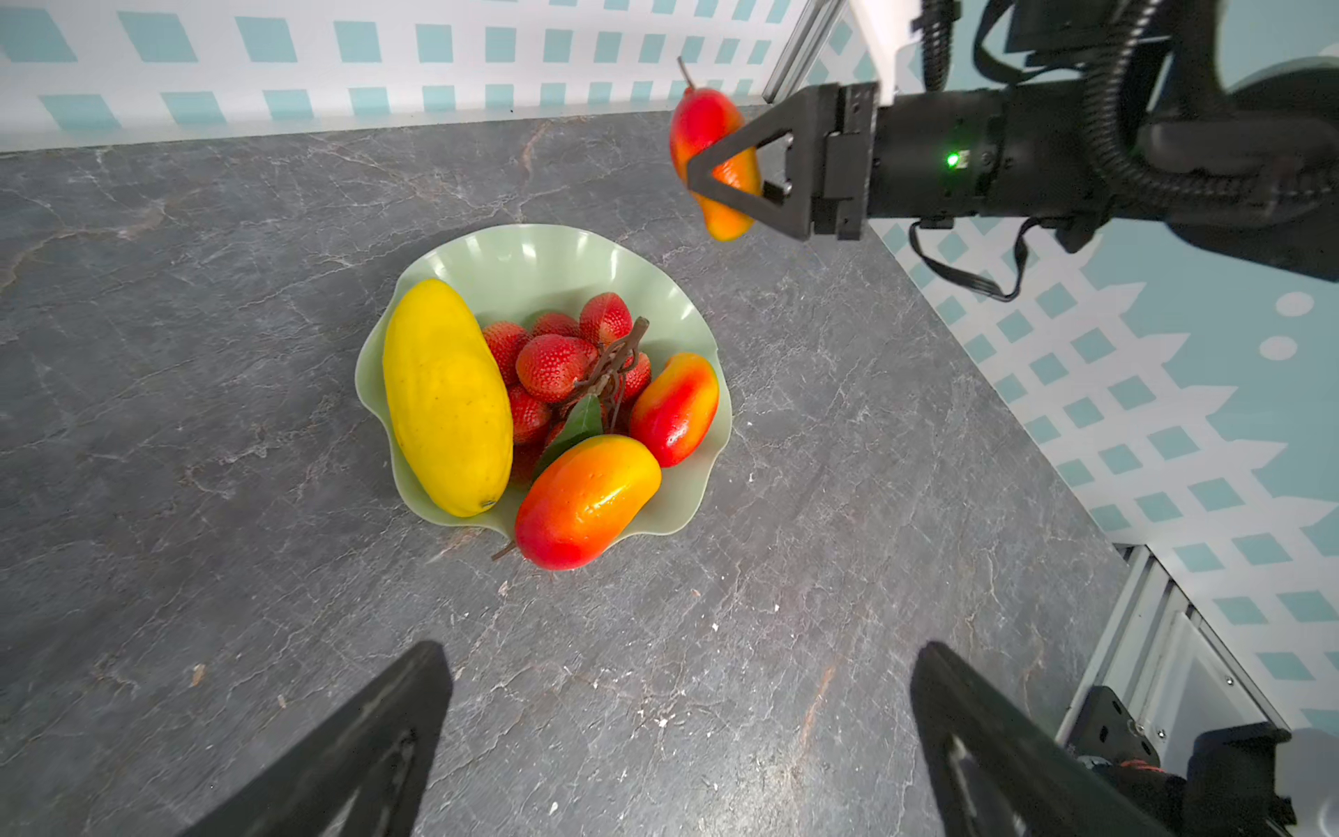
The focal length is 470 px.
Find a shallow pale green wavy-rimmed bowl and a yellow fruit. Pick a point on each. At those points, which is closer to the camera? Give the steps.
Shallow pale green wavy-rimmed bowl: at (518, 268), depth ~ 34.0 cm
Yellow fruit: at (448, 402), depth ~ 22.8 cm
Depths: 22.8 < 34.0
Closer: yellow fruit
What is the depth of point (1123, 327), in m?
0.493
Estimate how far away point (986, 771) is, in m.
0.074
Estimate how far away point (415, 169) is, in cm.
39.6
